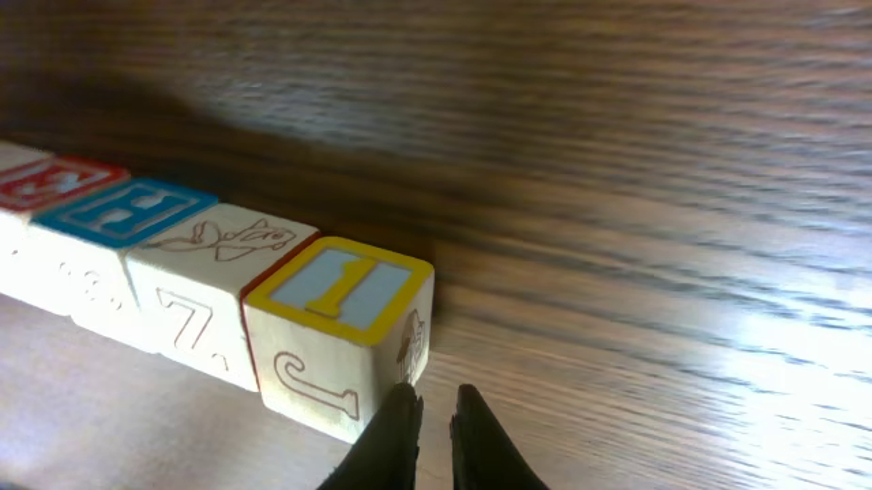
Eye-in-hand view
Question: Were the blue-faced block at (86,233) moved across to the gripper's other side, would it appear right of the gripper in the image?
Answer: yes

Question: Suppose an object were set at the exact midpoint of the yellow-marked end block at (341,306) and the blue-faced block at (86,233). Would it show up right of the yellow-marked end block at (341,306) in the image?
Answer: no

